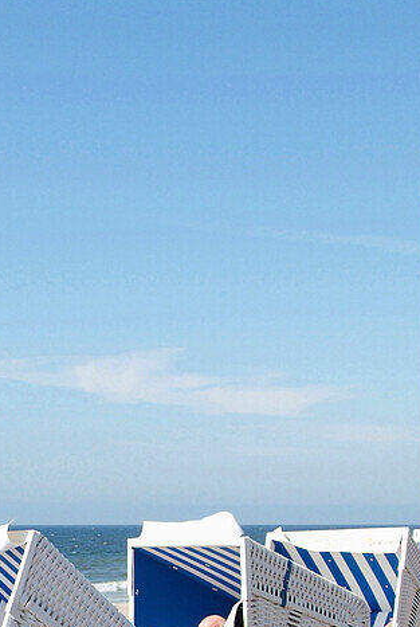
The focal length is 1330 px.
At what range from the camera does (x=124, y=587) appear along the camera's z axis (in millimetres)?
54050

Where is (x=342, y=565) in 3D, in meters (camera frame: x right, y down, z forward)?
(1.10, 2.09, 10.94)

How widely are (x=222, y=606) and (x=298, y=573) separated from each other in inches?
125

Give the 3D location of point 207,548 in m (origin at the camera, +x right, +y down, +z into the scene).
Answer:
(-0.02, 1.67, 9.41)

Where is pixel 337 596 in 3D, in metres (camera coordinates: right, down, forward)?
(0.68, 1.50, 7.01)

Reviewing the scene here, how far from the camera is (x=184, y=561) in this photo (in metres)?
9.38

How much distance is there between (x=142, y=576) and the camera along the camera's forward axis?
31.7ft

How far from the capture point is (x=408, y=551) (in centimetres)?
985

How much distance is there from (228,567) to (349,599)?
2.50m

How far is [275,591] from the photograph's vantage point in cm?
660

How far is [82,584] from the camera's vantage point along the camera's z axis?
16.6ft

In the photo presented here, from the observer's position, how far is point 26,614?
15.8ft

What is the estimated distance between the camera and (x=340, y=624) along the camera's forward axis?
22.9 feet

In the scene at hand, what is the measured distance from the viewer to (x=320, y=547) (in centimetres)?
1019
